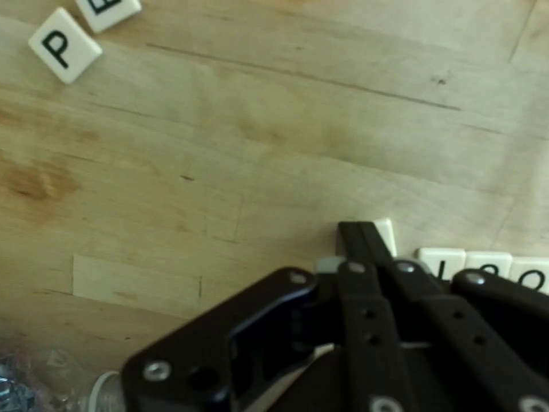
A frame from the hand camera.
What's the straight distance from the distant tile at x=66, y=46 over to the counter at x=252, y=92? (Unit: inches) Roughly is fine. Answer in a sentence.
Measured in 3D, the distance from the distant tile at x=66, y=46 to the counter at x=252, y=92 is 3 in.
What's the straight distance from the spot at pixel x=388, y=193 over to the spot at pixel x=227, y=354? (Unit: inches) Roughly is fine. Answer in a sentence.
Measured in 3D, the distance from the spot at pixel x=388, y=193 to the spot at pixel x=227, y=354 is 4 in.
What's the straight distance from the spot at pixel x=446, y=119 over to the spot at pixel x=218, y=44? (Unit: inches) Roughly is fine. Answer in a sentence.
Measured in 3D, the distance from the spot at pixel x=446, y=119 to the spot at pixel x=218, y=44 is 3 in.
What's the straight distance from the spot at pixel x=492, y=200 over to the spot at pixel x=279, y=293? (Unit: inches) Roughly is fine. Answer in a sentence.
Measured in 3D, the distance from the spot at pixel x=492, y=200 to the spot at pixel x=279, y=293 is 4 in.
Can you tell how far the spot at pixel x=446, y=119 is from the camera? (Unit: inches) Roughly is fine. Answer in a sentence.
In camera coordinates, the spot at pixel x=446, y=119 has a depth of 6 in.
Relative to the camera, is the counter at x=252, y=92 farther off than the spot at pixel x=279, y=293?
Yes
